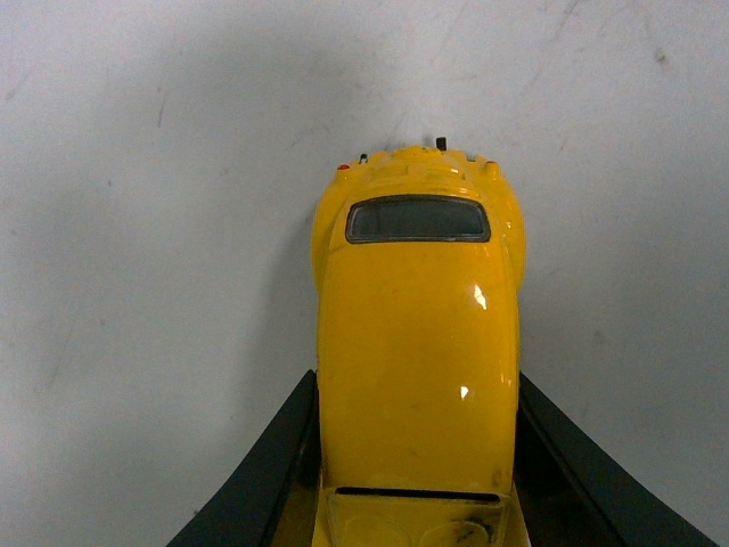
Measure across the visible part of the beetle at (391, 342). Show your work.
True size ~ 3.5 cm
Opposite edges: (317, 343), (519, 342)
Size in pixels = sqrt((519 - 317)**2 + (343 - 342)**2) = 202 px
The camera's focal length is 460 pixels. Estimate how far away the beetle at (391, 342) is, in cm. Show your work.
Depth = focal length * true size / size in pixels = 460 * 3.5 / 202 = 8.0 cm
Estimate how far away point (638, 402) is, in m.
0.110
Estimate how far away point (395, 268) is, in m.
0.078
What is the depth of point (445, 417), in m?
0.074
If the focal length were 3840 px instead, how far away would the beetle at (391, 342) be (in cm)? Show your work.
Depth = focal length * true size / size in pixels = 3840 * 3.5 / 202 = 66.5 cm
